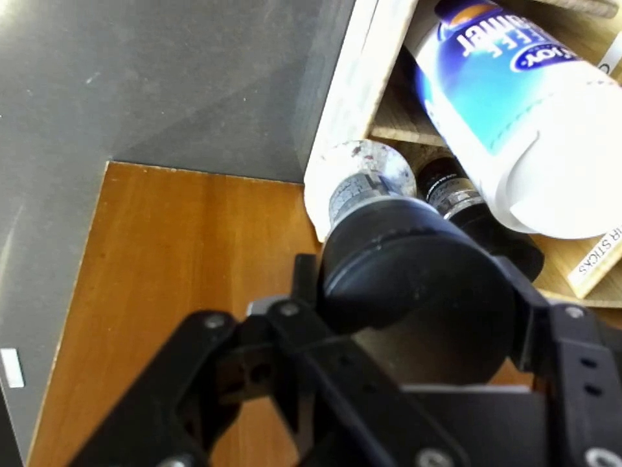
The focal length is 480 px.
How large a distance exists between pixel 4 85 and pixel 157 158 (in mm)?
115

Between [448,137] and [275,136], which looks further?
[275,136]

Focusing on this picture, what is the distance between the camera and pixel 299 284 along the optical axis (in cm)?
13.9

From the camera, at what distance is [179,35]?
33.4cm

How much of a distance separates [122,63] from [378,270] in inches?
11.56

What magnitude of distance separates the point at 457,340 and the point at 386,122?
216 millimetres

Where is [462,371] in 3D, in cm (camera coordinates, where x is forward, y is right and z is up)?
(13.6, 4.4, -3.9)

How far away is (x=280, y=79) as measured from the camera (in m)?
0.368

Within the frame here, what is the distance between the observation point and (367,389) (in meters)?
0.086

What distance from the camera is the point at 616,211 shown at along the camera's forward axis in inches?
8.07

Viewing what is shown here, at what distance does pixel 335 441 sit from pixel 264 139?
0.342 meters

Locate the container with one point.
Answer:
[364, 189]

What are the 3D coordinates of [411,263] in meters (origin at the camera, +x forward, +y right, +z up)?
(0.127, 0.027, -0.008)

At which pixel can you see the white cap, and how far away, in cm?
(590, 163), 20.1 cm

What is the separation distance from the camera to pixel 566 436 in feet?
0.240

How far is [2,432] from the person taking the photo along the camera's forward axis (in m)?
0.798

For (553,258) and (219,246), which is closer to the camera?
(219,246)

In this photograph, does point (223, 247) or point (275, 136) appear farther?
point (275, 136)

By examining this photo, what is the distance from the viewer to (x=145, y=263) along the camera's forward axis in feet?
1.042
